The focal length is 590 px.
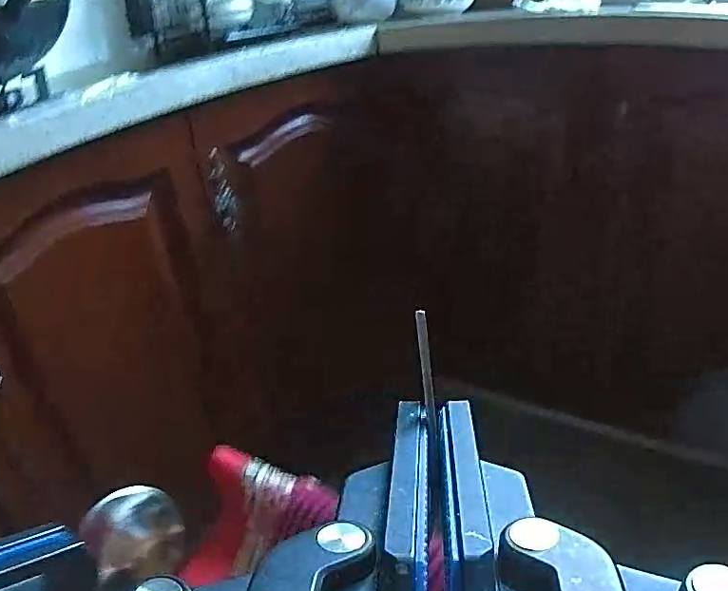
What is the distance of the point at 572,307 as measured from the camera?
943 mm

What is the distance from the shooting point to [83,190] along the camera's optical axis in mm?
635

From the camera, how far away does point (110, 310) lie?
0.699m

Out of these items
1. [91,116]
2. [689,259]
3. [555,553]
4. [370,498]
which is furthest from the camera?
[689,259]

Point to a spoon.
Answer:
(130, 525)

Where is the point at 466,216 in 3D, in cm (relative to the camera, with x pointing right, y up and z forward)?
(17.5, 13.6, 99.5)

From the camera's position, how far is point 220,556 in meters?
0.386

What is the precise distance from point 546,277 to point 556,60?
0.364 meters

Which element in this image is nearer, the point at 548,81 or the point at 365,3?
the point at 548,81

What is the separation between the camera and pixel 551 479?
976 millimetres

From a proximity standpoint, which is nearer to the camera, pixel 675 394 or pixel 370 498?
pixel 370 498

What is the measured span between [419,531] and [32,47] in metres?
0.872

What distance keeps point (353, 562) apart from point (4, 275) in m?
0.647

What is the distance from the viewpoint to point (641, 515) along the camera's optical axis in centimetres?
85.6

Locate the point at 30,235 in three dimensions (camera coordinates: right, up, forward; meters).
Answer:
(-0.384, 0.065, 0.595)

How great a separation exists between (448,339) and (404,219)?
0.263 metres

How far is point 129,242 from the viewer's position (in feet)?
2.302

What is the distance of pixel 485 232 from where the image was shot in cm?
98.6
